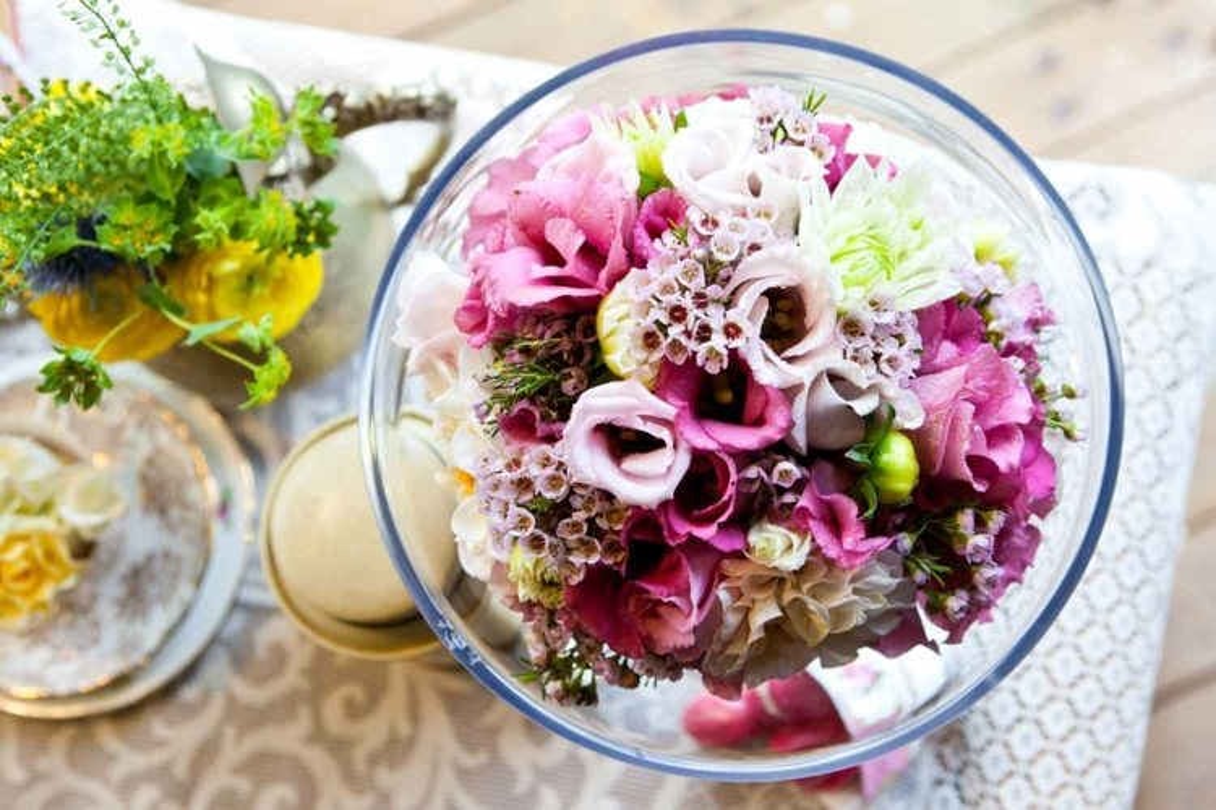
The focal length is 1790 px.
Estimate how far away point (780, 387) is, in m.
0.494
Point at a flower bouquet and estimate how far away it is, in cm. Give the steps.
Position in the image: (732, 397)
Edge pixels: (401, 290), (1053, 494)
Span in the image = √((1053 - 401)² + (494 - 290)²) = 683 px
True span ≈ 19.6 cm
Depth = focal length · true span / span in the image = 1790 · 19.6 / 683 = 51.4 cm
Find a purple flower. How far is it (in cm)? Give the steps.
Position in the image: (555, 242)
Edge pixels: (469, 342), (631, 153)
Span in the image = √((631 - 469)² + (342 - 153)²) = 249 px
True span ≈ 7.1 cm
Depth = focal length · true span / span in the image = 1790 · 7.1 / 249 = 51.0 cm
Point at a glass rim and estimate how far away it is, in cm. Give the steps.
Position in the image: (670, 760)
Edge pixels: (586, 60), (884, 754)
Span in the image = √((884 - 586)² + (754 - 60)²) = 755 px
True span ≈ 25.6 cm
Depth = focal length · true span / span in the image = 1790 · 25.6 / 755 = 60.7 cm
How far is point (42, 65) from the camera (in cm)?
77.3
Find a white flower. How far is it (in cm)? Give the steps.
Position in the image: (803, 614)
Edge pixels: (710, 642), (913, 585)
Span in the image = √((913 - 710)² + (642 - 585)²) = 211 px
True span ≈ 6.2 cm
Depth = focal length · true span / span in the image = 1790 · 6.2 / 211 = 52.6 cm
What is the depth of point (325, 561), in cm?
70.1
